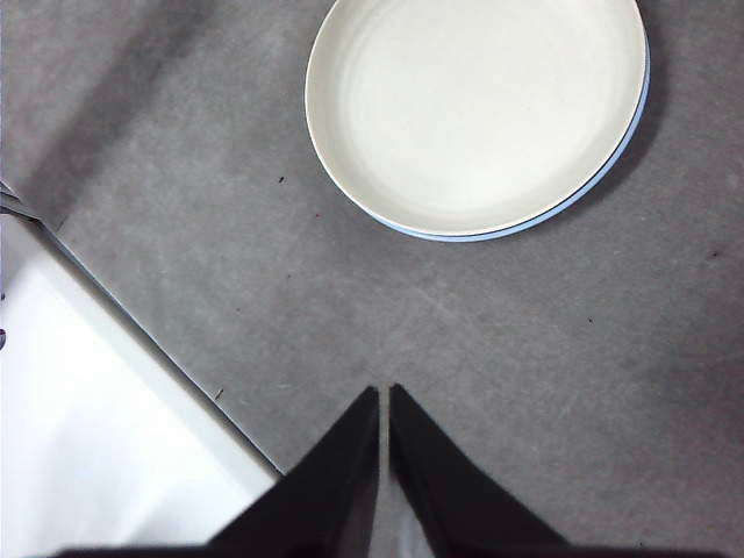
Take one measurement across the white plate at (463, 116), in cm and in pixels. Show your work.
Actual span: about 20.0 cm
Edges: (307, 118), (637, 118)
Span in the image = 637 - 307 = 330 px
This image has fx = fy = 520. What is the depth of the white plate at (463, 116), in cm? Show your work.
Distance = focal length * actual span / span in the image = 520 * 20.0 / 330 = 31.5 cm
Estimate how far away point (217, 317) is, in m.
0.379
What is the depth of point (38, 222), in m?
0.468
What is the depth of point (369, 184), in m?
0.342
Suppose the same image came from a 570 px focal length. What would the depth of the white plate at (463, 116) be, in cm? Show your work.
Distance = focal length * actual span / span in the image = 570 * 20.0 / 330 = 34.5 cm
